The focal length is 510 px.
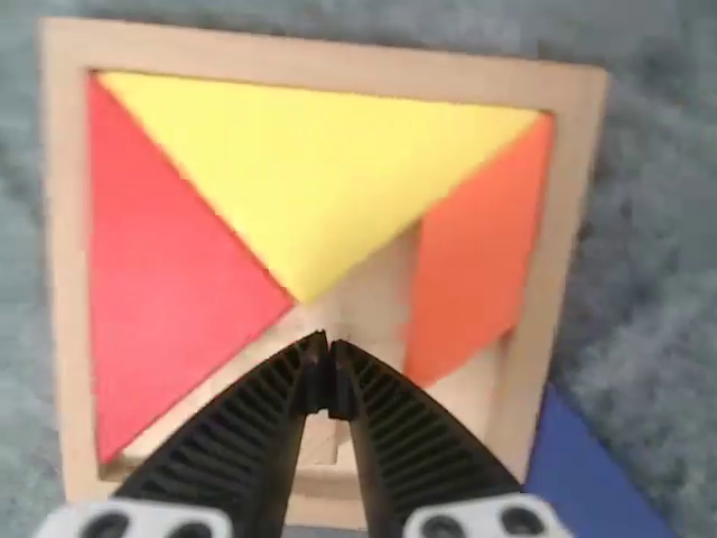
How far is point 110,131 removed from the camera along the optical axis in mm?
112

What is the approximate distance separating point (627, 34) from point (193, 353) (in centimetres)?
12.3

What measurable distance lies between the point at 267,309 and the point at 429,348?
0.134ft

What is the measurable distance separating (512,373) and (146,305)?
0.091 meters

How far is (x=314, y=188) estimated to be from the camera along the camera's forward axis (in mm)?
115

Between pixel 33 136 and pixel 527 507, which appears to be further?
pixel 33 136

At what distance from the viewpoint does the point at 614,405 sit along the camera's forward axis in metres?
0.135

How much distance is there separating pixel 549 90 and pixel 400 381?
0.230ft

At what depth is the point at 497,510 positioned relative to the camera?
0.074 meters

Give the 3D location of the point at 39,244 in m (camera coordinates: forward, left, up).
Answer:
(0.127, 0.078, 0.004)

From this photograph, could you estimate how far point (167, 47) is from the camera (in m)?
0.107

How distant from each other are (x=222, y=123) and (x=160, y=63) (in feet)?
0.056

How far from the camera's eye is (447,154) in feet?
0.369

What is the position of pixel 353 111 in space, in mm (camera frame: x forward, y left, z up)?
(110, 0, 33)

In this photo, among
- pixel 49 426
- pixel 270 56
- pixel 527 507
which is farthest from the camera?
pixel 49 426

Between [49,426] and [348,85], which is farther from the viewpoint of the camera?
[49,426]

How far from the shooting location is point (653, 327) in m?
0.129

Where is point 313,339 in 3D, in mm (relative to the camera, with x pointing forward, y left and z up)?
(120, 9, -18)

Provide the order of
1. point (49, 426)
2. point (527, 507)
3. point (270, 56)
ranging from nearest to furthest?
1. point (527, 507)
2. point (270, 56)
3. point (49, 426)

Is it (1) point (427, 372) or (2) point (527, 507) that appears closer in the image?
(2) point (527, 507)

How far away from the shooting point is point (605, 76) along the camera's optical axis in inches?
4.33

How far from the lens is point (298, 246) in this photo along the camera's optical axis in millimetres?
118

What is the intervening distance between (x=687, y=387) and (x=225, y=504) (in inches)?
4.73
